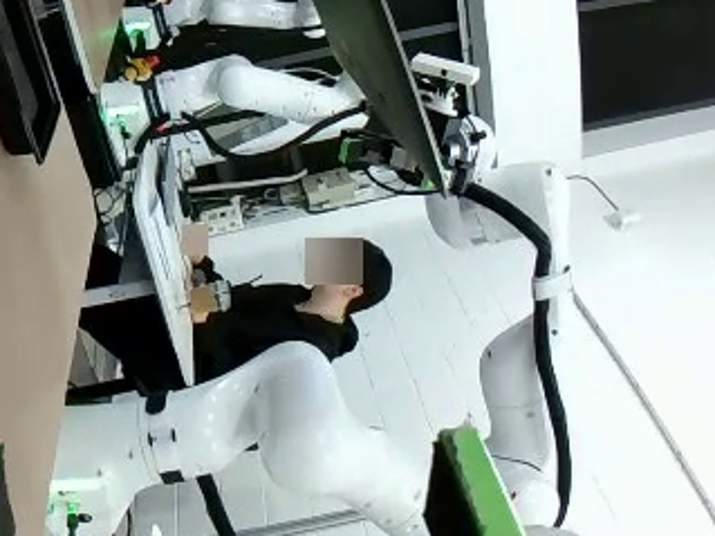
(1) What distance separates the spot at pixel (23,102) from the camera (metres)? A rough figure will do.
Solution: about 0.7 m
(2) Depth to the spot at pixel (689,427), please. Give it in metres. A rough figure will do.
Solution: about 3.2 m
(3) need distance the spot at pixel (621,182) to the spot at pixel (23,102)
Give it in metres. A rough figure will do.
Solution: about 4.6 m
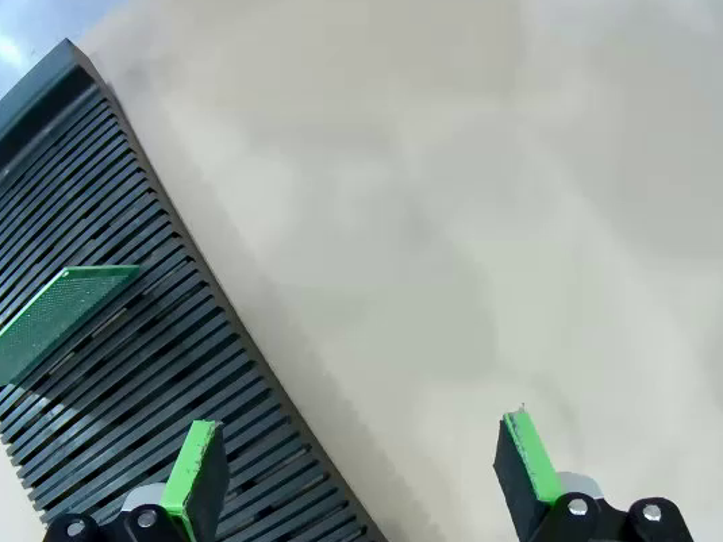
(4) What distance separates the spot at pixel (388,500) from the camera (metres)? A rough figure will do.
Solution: about 0.2 m
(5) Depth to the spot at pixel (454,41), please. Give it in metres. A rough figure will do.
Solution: about 0.3 m
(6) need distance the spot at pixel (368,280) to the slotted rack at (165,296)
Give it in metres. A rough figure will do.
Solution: about 0.1 m
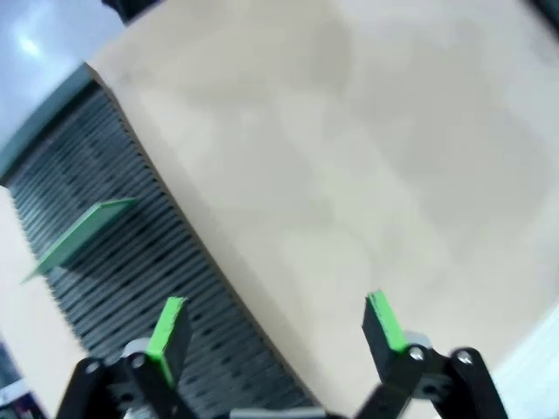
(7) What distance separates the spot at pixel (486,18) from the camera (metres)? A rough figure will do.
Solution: about 0.3 m
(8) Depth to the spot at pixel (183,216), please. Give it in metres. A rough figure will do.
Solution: about 0.3 m
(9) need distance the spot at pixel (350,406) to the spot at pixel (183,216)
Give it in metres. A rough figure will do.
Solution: about 0.3 m
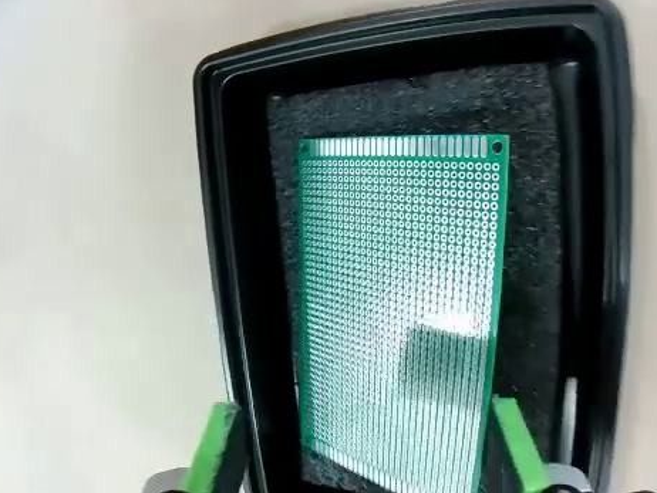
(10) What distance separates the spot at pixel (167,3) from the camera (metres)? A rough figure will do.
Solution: about 0.2 m
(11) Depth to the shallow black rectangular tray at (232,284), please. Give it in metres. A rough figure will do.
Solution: about 0.2 m
